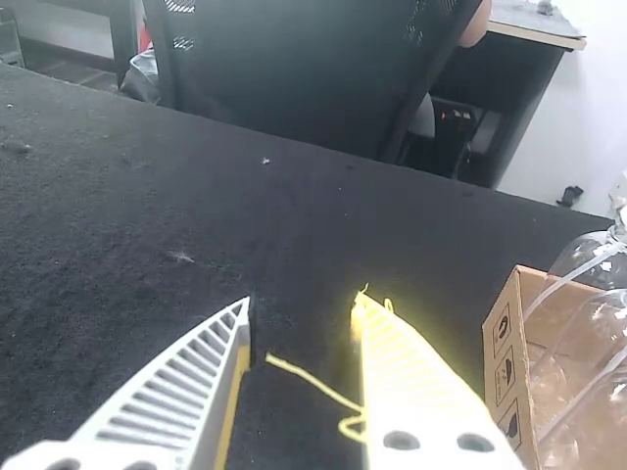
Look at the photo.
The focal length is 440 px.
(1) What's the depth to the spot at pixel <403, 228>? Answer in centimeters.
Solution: It's 36.6 cm away.
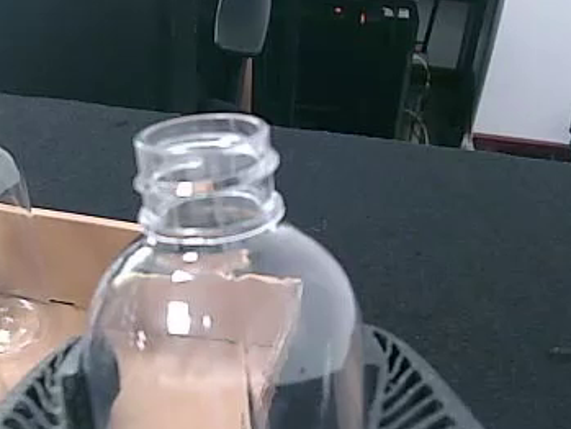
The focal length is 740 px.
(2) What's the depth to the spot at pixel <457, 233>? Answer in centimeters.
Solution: It's 40.7 cm away.
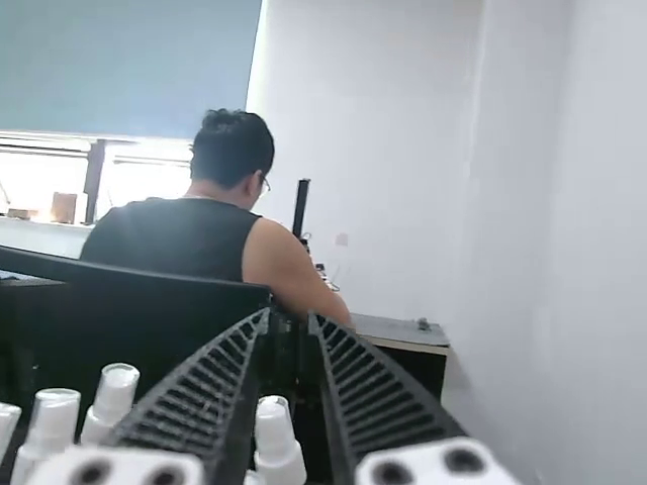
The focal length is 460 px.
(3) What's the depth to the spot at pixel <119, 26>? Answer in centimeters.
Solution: It's 252.0 cm away.
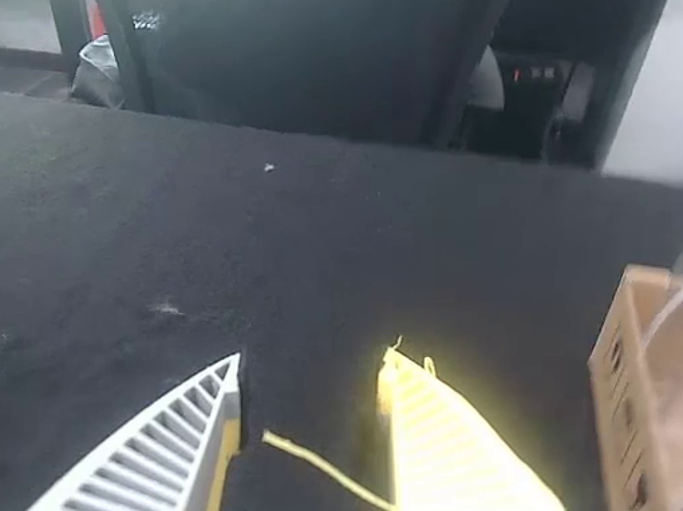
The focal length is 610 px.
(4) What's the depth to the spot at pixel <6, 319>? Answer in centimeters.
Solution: It's 29.1 cm away.
